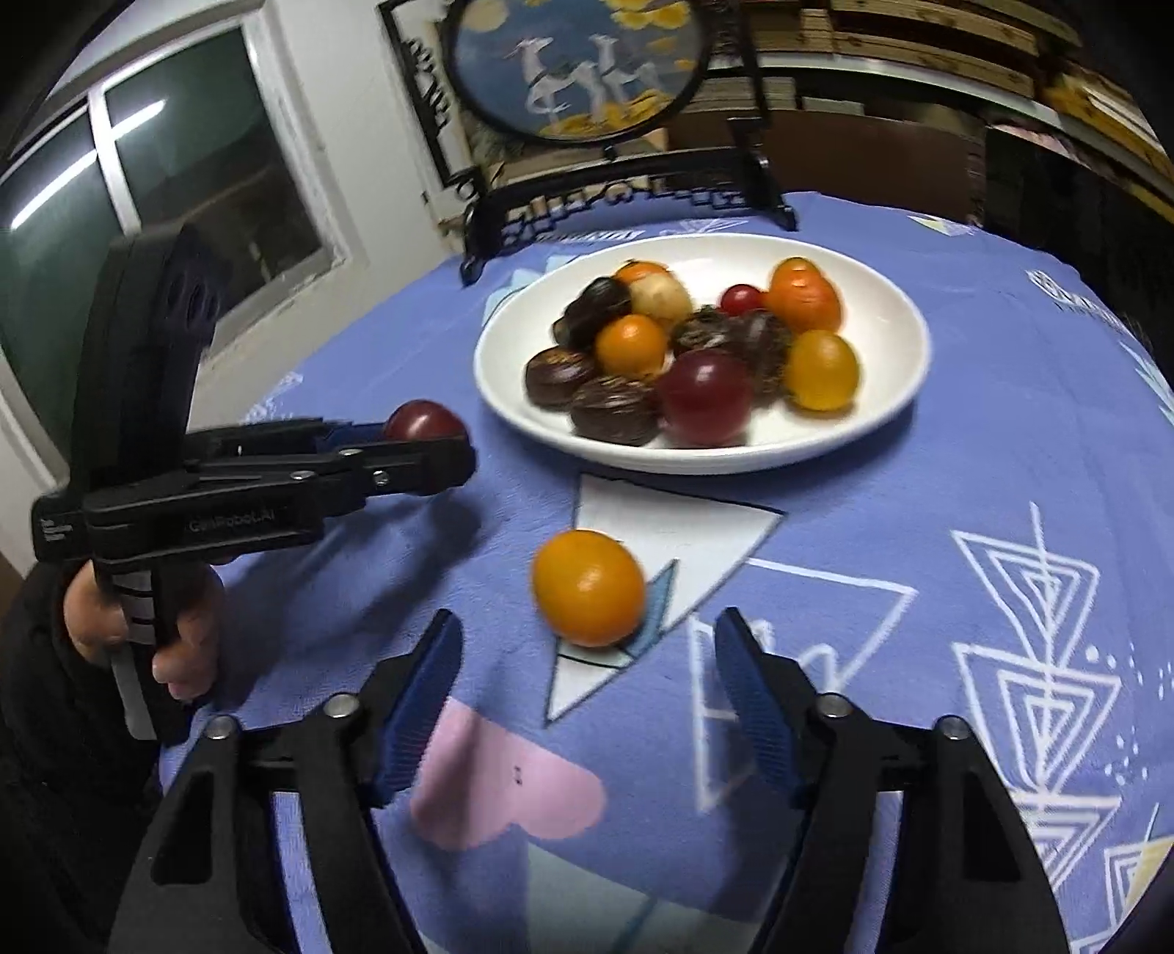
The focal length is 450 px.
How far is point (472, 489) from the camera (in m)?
0.217
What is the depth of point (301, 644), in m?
0.171
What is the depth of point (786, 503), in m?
0.169
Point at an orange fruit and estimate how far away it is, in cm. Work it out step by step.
Location: (589, 588)
Opposite edges: (588, 529), (588, 648)
Apparent size = 648 - 529 = 119 px
Physical size: about 3.7 cm
Depth = focal length * physical size / apparent size = 450 * 3.7 / 119 = 14.0 cm
